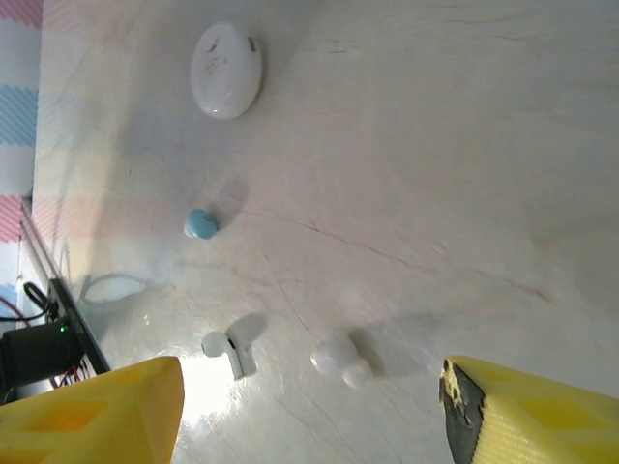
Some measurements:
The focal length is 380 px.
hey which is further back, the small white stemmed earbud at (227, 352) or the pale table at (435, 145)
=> The small white stemmed earbud
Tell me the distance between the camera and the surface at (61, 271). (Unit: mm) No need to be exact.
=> Approximately 487 millimetres
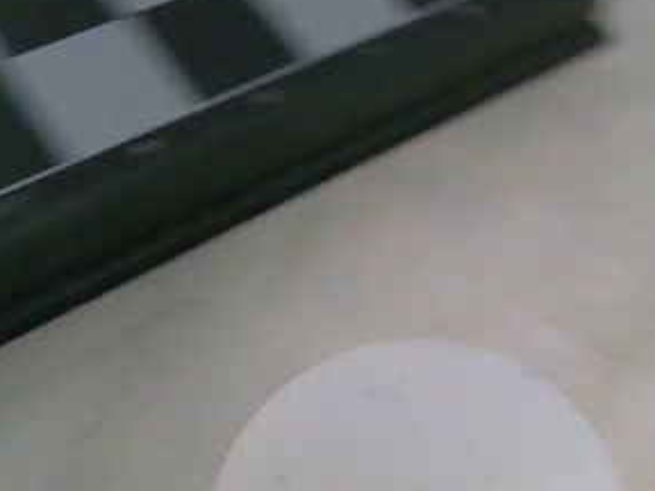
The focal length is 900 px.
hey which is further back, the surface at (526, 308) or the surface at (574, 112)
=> The surface at (574, 112)
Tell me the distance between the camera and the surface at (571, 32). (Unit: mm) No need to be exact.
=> Approximately 352 millimetres
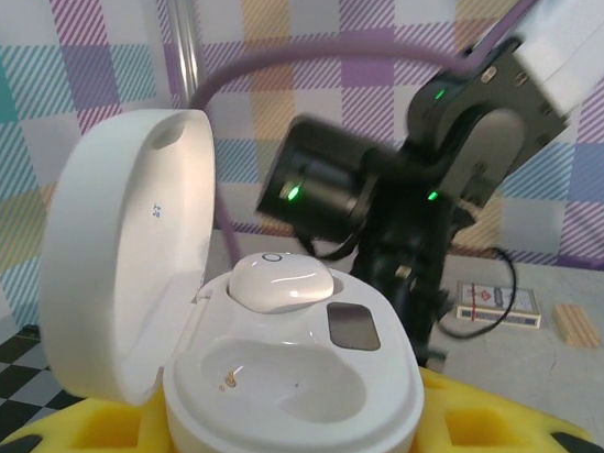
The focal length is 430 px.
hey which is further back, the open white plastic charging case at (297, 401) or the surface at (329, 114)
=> The surface at (329, 114)
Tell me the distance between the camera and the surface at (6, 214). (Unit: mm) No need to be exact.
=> Approximately 529 millimetres
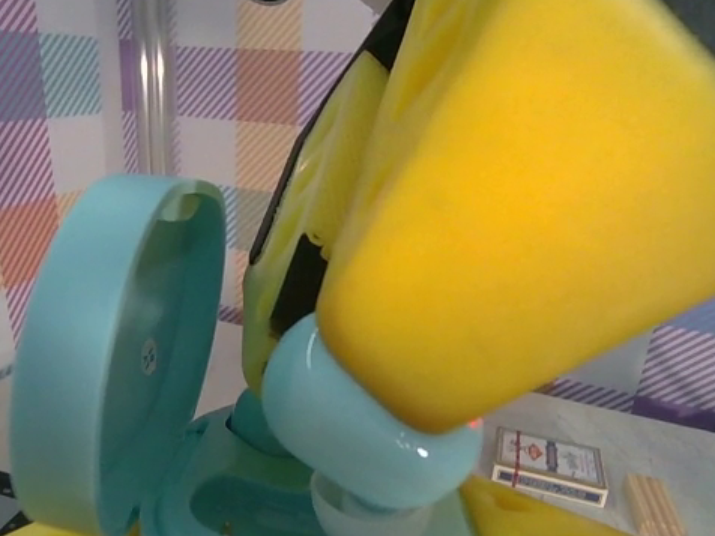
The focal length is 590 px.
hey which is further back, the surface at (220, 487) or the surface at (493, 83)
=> The surface at (220, 487)
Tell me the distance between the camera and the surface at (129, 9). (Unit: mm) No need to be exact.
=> Approximately 732 millimetres
